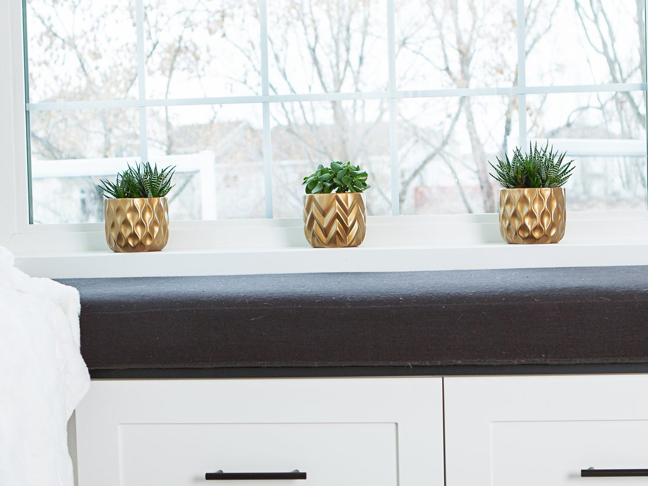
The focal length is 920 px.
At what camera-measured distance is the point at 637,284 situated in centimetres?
170

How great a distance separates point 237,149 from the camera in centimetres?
241

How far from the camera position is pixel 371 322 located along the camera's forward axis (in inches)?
64.0

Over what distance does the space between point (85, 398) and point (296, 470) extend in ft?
1.36

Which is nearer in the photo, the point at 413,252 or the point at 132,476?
the point at 132,476

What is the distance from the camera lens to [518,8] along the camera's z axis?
2.36 m

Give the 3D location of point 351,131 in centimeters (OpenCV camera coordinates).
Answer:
(7, -29, 240)

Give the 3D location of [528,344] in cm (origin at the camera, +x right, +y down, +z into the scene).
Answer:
(36, 18, 162)

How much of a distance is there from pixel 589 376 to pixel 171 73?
53.2 inches

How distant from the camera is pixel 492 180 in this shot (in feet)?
7.77

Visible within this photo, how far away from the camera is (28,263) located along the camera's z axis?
2235 millimetres

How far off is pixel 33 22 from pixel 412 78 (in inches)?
39.6

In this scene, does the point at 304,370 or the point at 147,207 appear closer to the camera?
the point at 304,370

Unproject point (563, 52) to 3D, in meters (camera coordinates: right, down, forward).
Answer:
(0.60, -0.48, 2.36)

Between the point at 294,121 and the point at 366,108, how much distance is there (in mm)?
189

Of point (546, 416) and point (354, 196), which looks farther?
point (354, 196)

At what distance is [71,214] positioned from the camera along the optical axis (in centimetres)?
242

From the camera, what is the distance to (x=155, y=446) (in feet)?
5.54

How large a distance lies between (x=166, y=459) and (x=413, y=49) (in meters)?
1.25

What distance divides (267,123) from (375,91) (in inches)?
11.4

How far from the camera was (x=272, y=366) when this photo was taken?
1.67 metres
